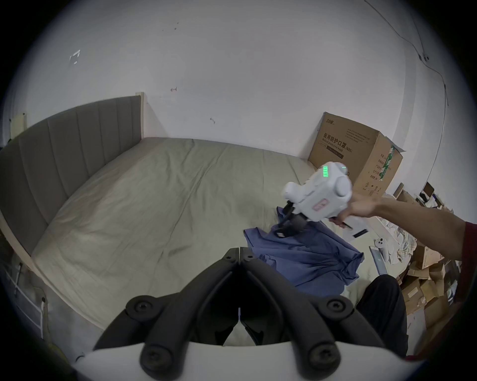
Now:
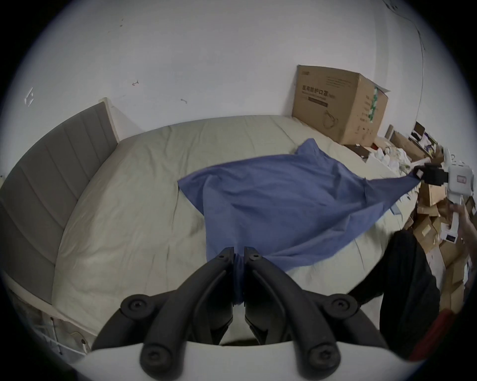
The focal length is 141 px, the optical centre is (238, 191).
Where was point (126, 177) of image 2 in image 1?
[141, 175]
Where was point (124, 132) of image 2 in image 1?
[150, 131]
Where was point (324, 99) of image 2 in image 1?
[341, 151]
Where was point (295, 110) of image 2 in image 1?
[312, 155]
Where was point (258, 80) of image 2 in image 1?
[285, 119]
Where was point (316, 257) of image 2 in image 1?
hidden
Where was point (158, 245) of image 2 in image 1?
[153, 247]
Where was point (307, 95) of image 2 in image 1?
[326, 143]
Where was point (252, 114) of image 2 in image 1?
[271, 149]
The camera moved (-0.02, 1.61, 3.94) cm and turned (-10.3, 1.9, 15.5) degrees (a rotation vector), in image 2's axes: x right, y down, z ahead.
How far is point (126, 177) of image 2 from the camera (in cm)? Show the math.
In image 1: (141, 175)
Lens distortion: too large to triangulate
Depth ≈ 45.8 cm
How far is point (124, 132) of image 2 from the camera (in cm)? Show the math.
In image 1: (150, 131)
Lens distortion: too large to triangulate
Depth ≈ 80.1 cm
